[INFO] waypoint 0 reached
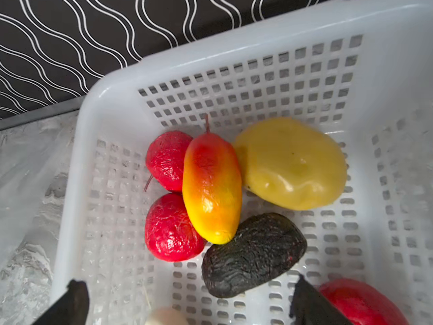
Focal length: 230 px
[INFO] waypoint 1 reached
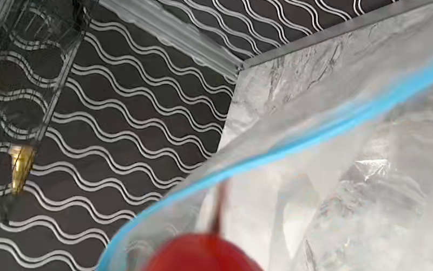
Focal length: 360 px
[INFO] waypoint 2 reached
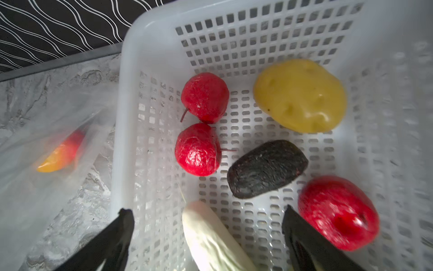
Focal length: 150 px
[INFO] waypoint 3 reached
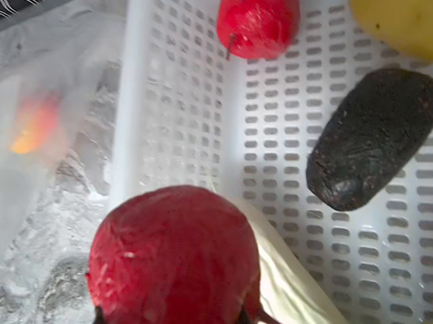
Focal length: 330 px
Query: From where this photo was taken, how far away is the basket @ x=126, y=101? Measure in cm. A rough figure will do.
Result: 20 cm.
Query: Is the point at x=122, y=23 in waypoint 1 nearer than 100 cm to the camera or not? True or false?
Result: True.
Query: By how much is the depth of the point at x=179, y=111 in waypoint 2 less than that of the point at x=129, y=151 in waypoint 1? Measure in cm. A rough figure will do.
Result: 48 cm.
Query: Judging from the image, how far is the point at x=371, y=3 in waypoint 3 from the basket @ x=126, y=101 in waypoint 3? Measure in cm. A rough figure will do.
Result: 16 cm.
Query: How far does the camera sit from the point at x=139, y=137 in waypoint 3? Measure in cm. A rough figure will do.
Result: 20 cm.
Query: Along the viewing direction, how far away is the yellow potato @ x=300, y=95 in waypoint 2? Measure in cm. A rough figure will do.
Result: 15 cm.
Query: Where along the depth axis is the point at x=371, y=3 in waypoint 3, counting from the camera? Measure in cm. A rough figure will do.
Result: 21 cm.
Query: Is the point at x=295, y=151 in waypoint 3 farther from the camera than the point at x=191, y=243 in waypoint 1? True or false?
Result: True.
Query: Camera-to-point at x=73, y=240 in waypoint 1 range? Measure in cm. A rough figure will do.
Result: 63 cm.
